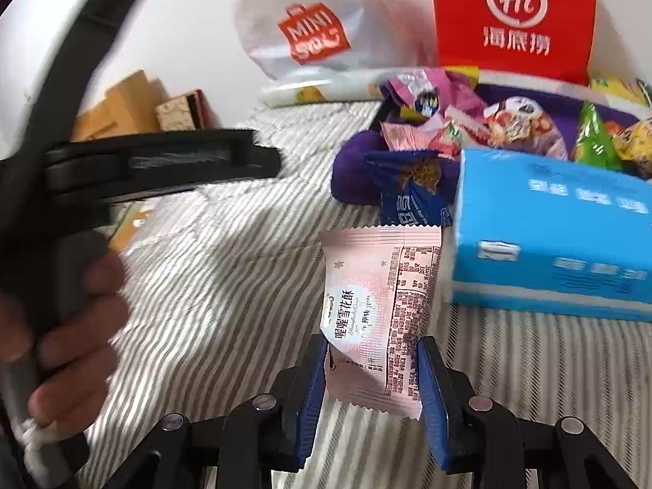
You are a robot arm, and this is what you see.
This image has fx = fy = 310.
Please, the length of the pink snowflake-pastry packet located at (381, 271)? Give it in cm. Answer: close to 6.8cm
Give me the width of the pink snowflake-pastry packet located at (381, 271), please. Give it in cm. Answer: About 4.0cm, judging by the image.
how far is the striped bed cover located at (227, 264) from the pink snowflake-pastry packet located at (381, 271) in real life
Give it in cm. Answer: 15.5cm
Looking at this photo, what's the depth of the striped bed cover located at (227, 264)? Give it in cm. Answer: About 21.8cm from the camera.
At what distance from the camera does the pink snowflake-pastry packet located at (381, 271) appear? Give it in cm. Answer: 11.2cm or so.
